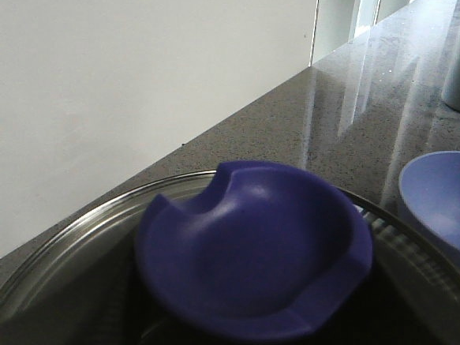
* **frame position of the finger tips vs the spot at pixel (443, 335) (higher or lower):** Higher
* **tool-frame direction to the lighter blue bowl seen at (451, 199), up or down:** Down
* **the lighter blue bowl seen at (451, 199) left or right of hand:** Right
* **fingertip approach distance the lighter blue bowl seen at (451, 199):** 24.0 cm
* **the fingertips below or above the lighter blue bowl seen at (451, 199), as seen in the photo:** Below
